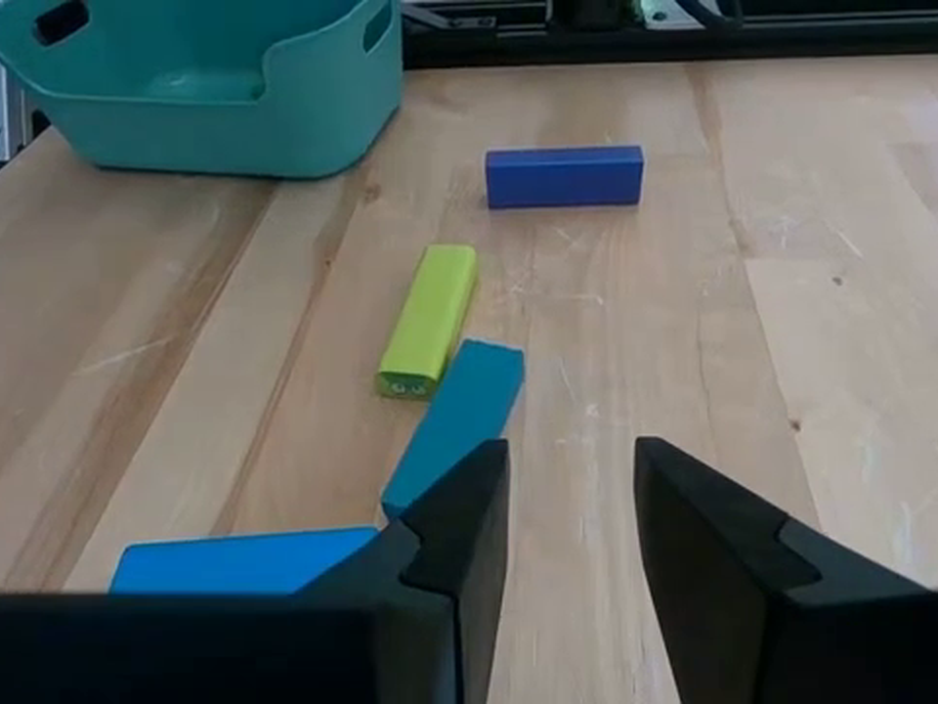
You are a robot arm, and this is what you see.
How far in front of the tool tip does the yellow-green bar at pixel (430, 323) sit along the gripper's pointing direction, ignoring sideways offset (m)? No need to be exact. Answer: Approx. 0.14 metres.
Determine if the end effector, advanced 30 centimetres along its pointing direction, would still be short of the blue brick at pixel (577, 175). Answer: No.
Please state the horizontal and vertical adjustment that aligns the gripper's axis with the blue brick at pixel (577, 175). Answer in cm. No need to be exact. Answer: Right: 2 centimetres, then up: 3 centimetres.
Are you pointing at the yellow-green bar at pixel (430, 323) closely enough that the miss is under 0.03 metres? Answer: No.
